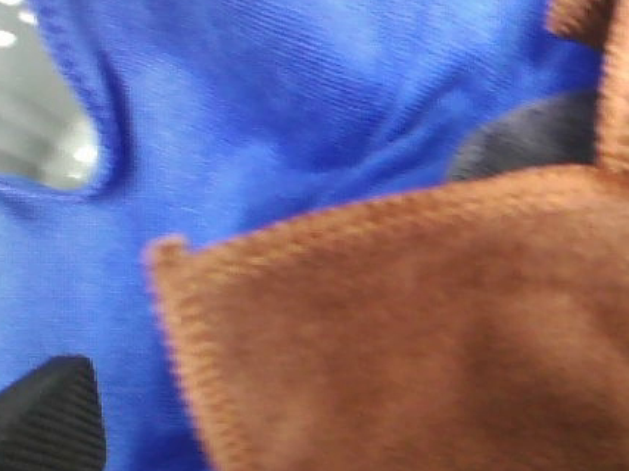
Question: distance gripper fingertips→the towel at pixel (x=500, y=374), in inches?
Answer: The distance from the fingertips to the towel at pixel (x=500, y=374) is 0.8 in.

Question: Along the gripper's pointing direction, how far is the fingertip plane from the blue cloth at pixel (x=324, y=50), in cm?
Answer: Counting only the direction the gripper points, the blue cloth at pixel (x=324, y=50) is ahead of the jaw tips by 6.9 cm.

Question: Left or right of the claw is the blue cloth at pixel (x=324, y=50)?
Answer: To grasp the blue cloth at pixel (x=324, y=50), the jaws have to slide left.

